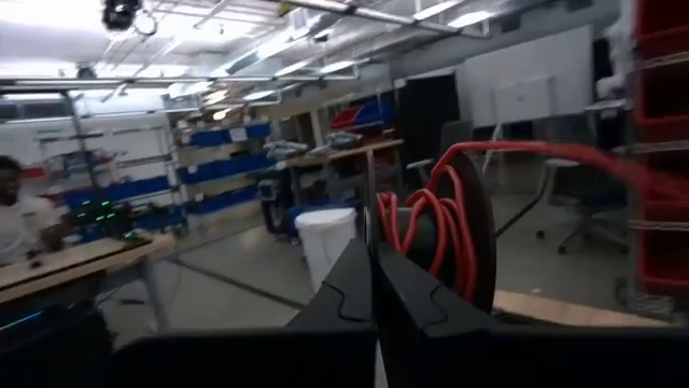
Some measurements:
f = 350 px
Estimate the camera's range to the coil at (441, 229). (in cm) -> Its depth is about 13.1 centimetres.
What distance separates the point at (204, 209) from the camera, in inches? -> That's 196.3 inches.
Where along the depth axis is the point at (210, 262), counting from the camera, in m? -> It's 3.941 metres away.
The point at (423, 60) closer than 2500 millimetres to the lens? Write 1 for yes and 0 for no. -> 0
